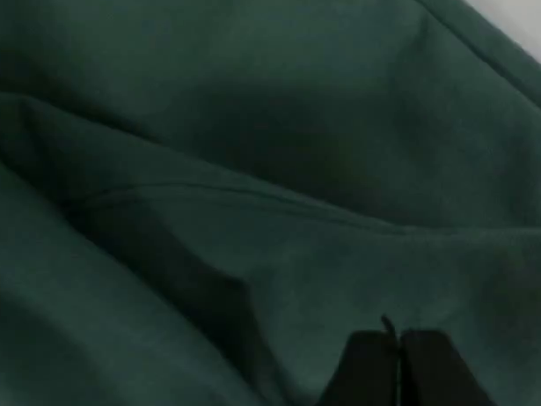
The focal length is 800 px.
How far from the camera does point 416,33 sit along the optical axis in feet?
0.63

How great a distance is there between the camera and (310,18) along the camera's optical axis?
0.662ft

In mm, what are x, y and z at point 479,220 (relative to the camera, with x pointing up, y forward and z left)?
(-4, 192, -51)

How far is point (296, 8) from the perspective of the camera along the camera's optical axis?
20.2 centimetres

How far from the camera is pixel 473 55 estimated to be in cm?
18.8

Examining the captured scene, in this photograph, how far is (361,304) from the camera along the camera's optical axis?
0.642 ft

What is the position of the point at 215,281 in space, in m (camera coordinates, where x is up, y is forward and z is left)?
(-0.020, 0.209, 0.014)

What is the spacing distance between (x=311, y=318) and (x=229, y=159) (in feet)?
0.15

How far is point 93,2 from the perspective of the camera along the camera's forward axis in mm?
220

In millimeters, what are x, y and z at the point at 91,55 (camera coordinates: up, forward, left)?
(39, 221, 48)

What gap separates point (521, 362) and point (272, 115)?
8.7 centimetres

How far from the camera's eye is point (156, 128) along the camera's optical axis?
21.8cm

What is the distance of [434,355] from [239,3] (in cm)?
13.0

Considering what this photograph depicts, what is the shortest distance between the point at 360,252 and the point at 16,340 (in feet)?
0.31

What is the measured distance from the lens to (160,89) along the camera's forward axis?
0.22 m

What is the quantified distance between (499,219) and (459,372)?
9.9 cm

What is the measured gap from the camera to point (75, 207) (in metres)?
0.22

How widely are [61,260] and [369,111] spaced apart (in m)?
0.09
